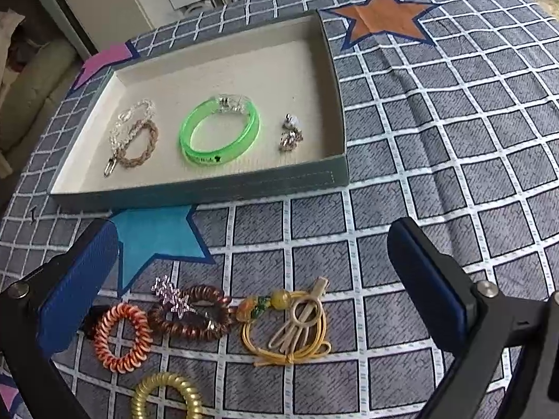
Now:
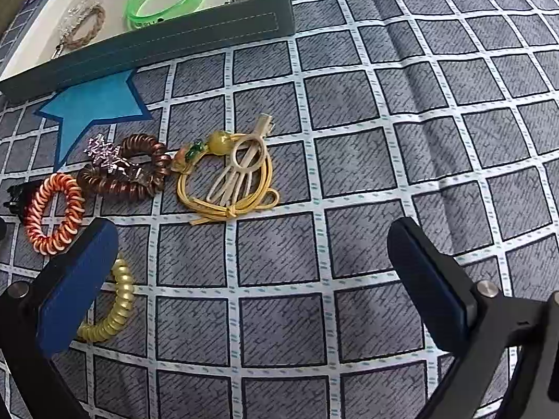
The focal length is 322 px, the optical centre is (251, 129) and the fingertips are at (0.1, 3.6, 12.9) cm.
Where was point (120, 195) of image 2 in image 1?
[190, 337]
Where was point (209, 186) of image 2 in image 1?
[271, 334]
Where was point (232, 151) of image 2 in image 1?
[291, 308]
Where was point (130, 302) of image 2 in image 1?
out of view
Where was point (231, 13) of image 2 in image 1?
[290, 171]
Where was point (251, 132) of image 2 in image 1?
[308, 291]
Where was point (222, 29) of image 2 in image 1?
[280, 182]
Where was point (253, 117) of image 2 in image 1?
[309, 273]
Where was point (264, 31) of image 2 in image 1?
[321, 184]
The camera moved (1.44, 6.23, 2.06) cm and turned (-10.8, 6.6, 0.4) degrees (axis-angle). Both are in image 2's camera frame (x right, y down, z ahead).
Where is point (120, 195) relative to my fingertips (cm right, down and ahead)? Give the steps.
In image 1: (190, 337)
Lens distortion: too large to triangulate
Depth ≈ 16.5 cm
Right of the camera ≈ -7.2 cm
Down from the camera ≈ 3.6 cm
Offset = (right, down, depth) − fingertips = (-7.2, 3.6, 16.5) − (0.1, 3.6, 12.9) = (-7.3, 0.0, 3.6) cm
Between the fingers? no
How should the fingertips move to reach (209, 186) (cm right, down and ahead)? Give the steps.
In image 1: (271, 334)
Lens distortion: too large to triangulate
Depth ≈ 16.9 cm
Right of the camera = (x − centre x) × depth / focal length = (209 − 251) × 16.9 / 322 = -2.2 cm
Down from the camera = (y − centre y) × depth / focal length = (186 − 129) × 16.9 / 322 = 3.0 cm
Offset = (right, down, depth) − fingertips = (-2.2, 3.0, 16.9) − (0.1, 3.6, 12.9) = (-2.3, -0.6, 4.0) cm
Between the fingers? no
